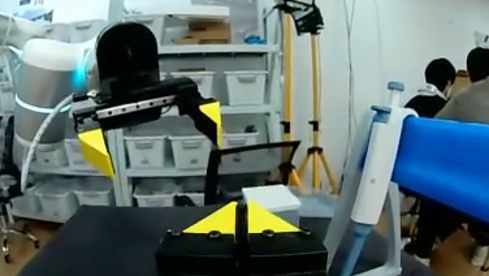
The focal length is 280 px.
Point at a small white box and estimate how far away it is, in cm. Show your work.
Location: (245, 83)
Edges: (228, 87), (265, 87)
Size in pixels = 265 - 228 = 37 px
Real size ~ 25.8 cm
Depth = focal length * real size / size in pixels = 280 * 25.8 / 37 = 195.2 cm
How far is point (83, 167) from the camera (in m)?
1.678
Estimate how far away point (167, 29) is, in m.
2.147
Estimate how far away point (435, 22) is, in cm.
276.0
